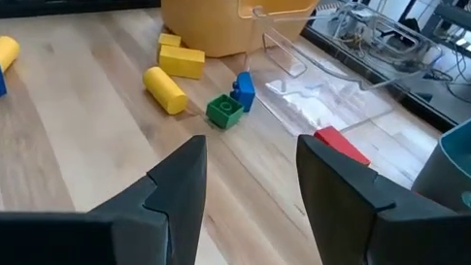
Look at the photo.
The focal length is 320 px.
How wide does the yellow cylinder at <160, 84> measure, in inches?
1 inch
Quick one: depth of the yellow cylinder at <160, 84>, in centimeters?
38 centimeters
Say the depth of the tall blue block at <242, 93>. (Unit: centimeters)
39 centimeters
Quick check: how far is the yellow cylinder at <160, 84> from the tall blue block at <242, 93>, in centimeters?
10 centimeters
